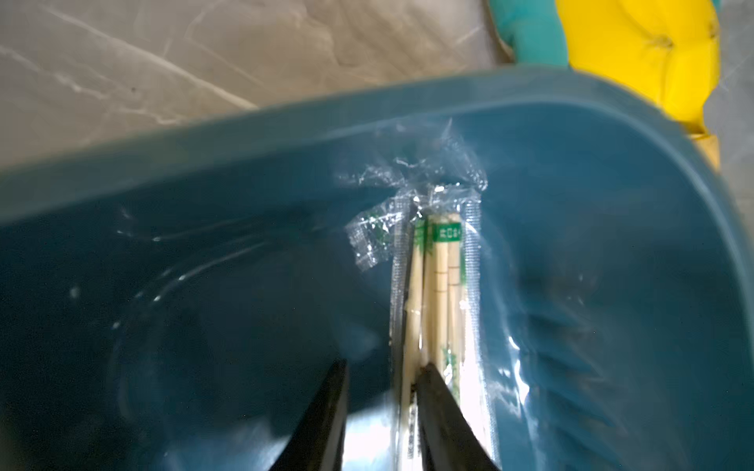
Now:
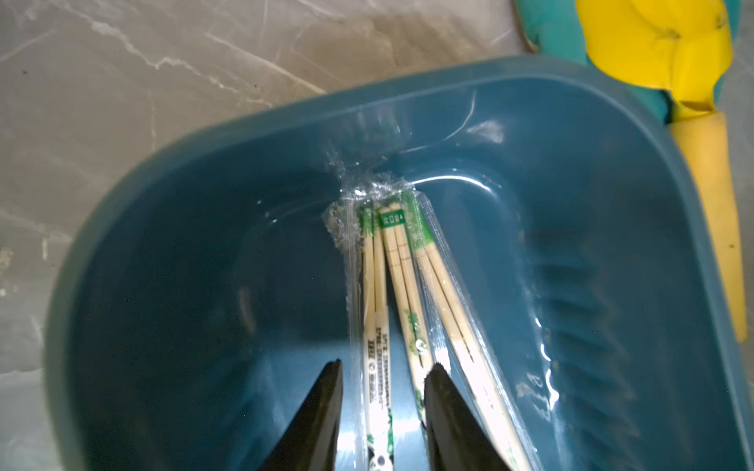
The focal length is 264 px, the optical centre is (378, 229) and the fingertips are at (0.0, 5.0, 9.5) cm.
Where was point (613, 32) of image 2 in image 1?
[599, 36]
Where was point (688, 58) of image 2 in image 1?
[680, 71]
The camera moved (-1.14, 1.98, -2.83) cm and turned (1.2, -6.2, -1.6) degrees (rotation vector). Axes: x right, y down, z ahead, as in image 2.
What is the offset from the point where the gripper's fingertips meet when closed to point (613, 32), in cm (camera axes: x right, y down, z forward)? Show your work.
Match in image 1: (599, 36)
Lens distortion: small
Corrected for the turn = (599, 36) rotated by (-1.2, 6.2, 1.6) degrees = (654, 32)
Disparity in x = 654 - 613 = 41 px
Pixels from centre = 654 - 378 = 276 px
Depth = (focal length * move right - pixels from centre * move ahead) / disparity = (264 * (-1.14) - 276 * (-2.83)) / 41 = (-300.96 - (-781.08)) / 41 = 480.12 / 41 = 11.7 cm
Right of the camera ~ 10.5 cm
Down from the camera ~ -8.2 cm
Offset = (right, down, depth) - fingertips = (10.5, -8.2, 11.7) - (0.0, 5.0, 9.5) = (10.5, -13.2, 2.2) cm
Between the fingers? no
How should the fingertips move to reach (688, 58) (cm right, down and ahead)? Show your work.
Match in image 1: (680, 71)
Lens distortion: small
Corrected for the turn = (680, 71) rotated by (-1.2, 6.2, 1.6) degrees = (756, 66)
Disparity in x = 756 - 688 = 68 px
Pixels from centre = 756 - 378 = 378 px
Depth = (focal length * move right - pixels from centre * move ahead) / disparity = (264 * (-1.14) - 378 * (-2.83)) / 68 = (-300.96 - (-1069.74)) / 68 = 768.78 / 68 = 11.3 cm
Right of the camera ~ 13.4 cm
Down from the camera ~ -6.9 cm
Offset = (right, down, depth) - fingertips = (13.4, -6.9, 11.3) - (0.0, 5.0, 9.5) = (13.4, -11.9, 1.8) cm
Between the fingers? no
